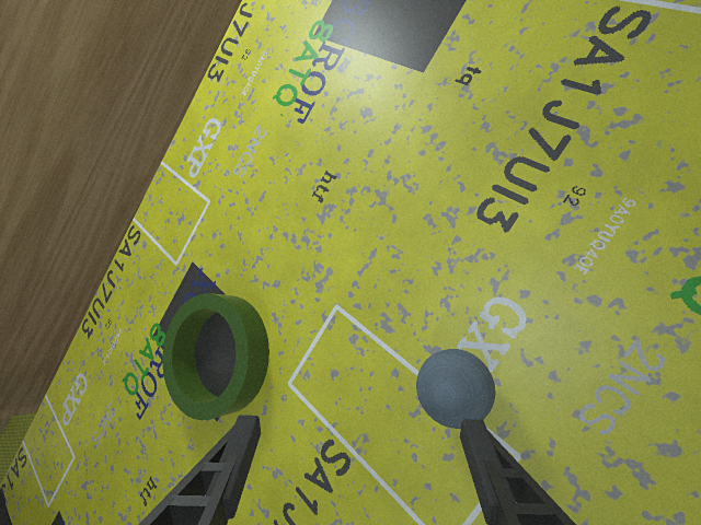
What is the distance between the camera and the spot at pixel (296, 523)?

26.9cm

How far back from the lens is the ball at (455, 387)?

18.9cm

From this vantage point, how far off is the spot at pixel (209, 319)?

34.1cm

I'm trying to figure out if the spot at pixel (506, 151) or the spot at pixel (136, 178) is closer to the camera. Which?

the spot at pixel (506, 151)

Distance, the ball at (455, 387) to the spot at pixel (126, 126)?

51.5cm

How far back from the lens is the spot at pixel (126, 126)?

48.4cm

